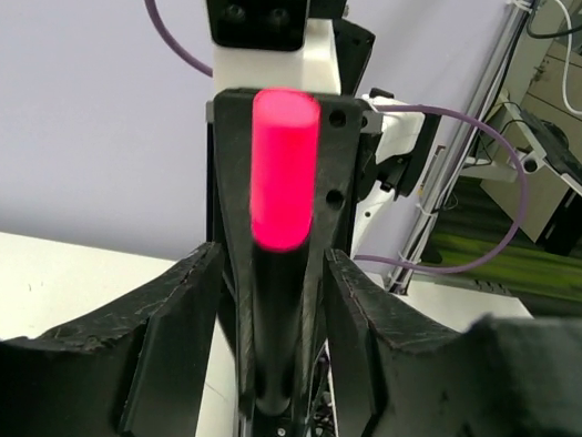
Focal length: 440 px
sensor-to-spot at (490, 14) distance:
0.629 m
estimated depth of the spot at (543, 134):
0.730 m
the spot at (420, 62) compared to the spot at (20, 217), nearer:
the spot at (420, 62)
